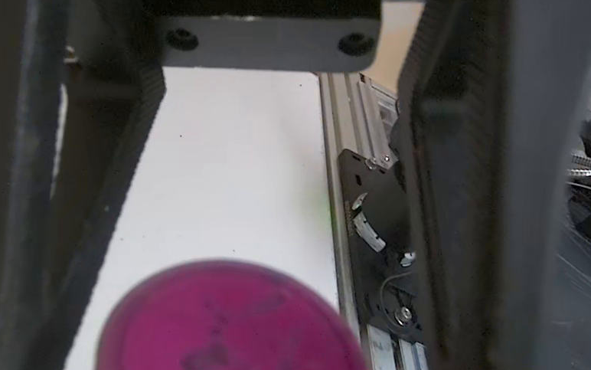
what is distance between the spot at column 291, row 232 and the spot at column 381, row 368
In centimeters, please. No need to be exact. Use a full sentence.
The distance of the spot at column 291, row 232 from the spot at column 381, row 368 is about 11 cm.

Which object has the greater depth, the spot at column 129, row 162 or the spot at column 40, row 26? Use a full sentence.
Between the spot at column 40, row 26 and the spot at column 129, row 162, the one that lies farther from the camera is the spot at column 129, row 162.

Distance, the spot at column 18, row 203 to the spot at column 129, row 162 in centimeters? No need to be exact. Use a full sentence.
The straight-line distance between the spot at column 18, row 203 and the spot at column 129, row 162 is 4 cm.

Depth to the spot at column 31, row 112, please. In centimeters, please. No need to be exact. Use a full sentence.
The spot at column 31, row 112 is at a depth of 7 cm.

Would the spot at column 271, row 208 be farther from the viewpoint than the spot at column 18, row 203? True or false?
true

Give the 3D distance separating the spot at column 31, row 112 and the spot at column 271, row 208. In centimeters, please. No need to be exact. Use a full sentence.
Measured in 3D, the distance from the spot at column 31, row 112 to the spot at column 271, row 208 is 38 cm.

